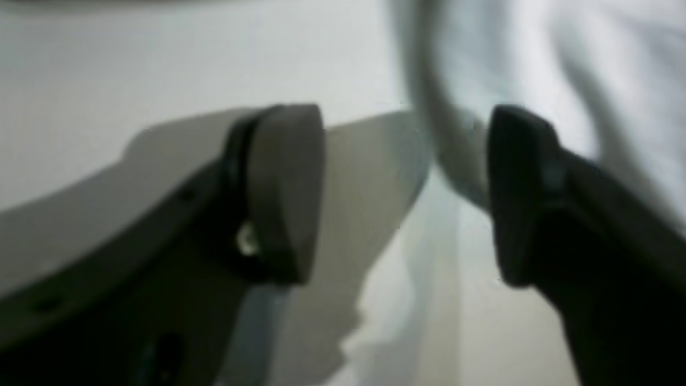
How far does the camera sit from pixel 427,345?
6.1 inches
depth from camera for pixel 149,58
4.8 inches
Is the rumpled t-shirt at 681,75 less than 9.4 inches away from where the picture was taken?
yes
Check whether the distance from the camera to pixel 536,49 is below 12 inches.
yes
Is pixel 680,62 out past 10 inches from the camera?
no
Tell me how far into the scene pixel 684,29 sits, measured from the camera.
5.5 inches
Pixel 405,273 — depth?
5.8 inches
